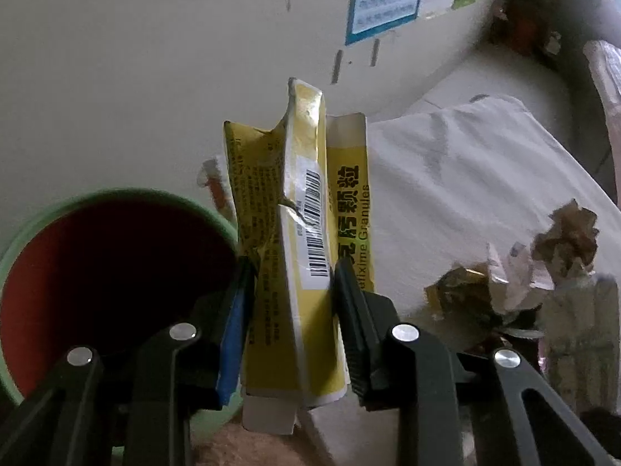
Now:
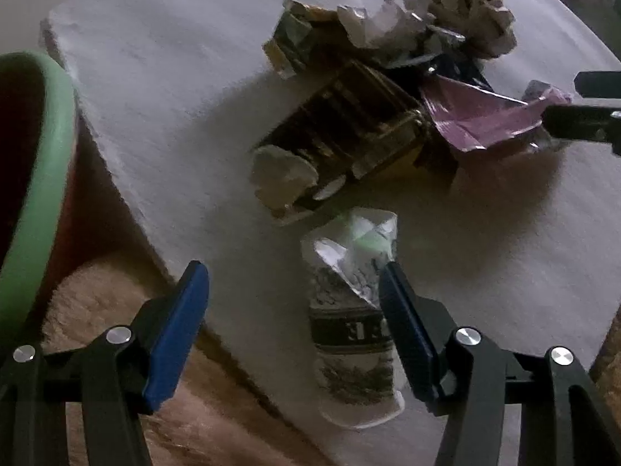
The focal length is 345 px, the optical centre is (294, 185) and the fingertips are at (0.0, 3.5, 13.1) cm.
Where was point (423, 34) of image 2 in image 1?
[539, 303]
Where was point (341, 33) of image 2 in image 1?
[485, 296]
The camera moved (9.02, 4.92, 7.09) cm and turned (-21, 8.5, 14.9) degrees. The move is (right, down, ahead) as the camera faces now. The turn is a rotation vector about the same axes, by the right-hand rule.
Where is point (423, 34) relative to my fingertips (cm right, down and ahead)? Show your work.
In image 1: (539, 303)
Lens distortion: too large to triangulate
Depth by eye ≈ 17.1 cm
Right of the camera ≈ 7.2 cm
Down from the camera ≈ -8.5 cm
From the fingertips = (right, down, depth) − fingertips = (7.2, -8.5, 17.1) − (0.0, 3.5, 13.1) = (7.2, -12.0, 4.0) cm
If I closed now, would that point be between the fingertips? no
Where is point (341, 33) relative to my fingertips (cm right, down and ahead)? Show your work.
In image 1: (485, 296)
Lens distortion: too large to triangulate
Depth by eye ≈ 18.8 cm
Right of the camera ≈ 2.8 cm
Down from the camera ≈ -9.0 cm
From the fingertips = (right, down, depth) − fingertips = (2.8, -9.0, 18.8) − (0.0, 3.5, 13.1) = (2.8, -12.5, 5.7) cm
If I closed now, would that point be between the fingertips? no
